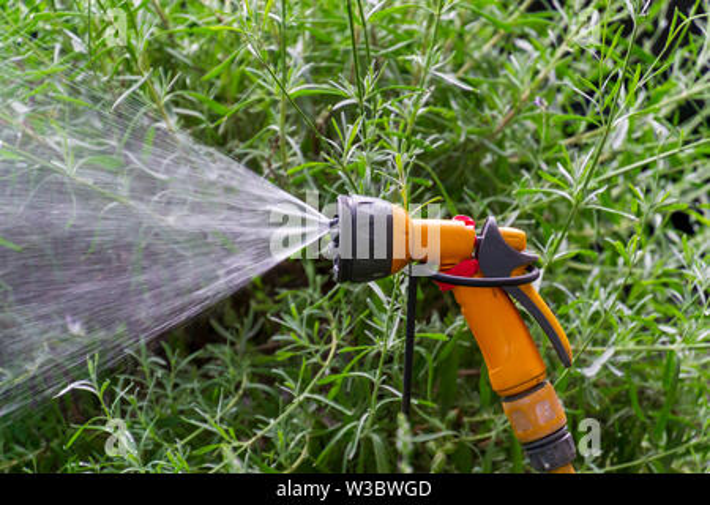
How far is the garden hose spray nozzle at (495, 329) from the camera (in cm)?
133.2
